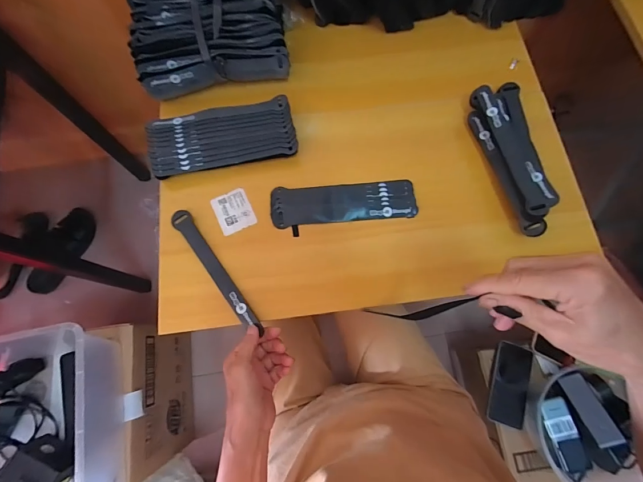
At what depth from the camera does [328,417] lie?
397 millimetres

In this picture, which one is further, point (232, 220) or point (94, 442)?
point (94, 442)

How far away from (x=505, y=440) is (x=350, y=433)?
50.3 centimetres

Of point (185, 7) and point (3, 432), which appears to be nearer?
point (185, 7)

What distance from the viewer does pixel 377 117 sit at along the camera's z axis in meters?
0.518

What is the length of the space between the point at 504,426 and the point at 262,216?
0.663 m

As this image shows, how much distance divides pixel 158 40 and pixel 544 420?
3.053 feet

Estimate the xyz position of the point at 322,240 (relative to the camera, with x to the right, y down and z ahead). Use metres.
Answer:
(0.001, 0.000, 0.450)

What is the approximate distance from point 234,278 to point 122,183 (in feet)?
2.423

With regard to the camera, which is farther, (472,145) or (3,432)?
(3,432)

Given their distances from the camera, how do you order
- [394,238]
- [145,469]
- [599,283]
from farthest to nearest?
[145,469], [394,238], [599,283]

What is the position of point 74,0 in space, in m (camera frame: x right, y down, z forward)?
(-0.499, -0.485, 0.658)

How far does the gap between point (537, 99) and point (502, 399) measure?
58.7 cm

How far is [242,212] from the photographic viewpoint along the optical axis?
0.456 meters

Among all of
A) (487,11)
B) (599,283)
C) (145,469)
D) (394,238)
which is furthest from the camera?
(145,469)

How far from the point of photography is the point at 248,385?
340mm

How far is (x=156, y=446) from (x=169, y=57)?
0.687m

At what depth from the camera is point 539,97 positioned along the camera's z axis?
1.674ft

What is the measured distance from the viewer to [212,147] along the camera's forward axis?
458mm

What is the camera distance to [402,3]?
0.495m

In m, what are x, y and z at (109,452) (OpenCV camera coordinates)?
(-0.358, 0.356, 0.550)

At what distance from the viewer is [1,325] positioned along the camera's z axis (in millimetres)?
952

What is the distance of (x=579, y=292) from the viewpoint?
207mm
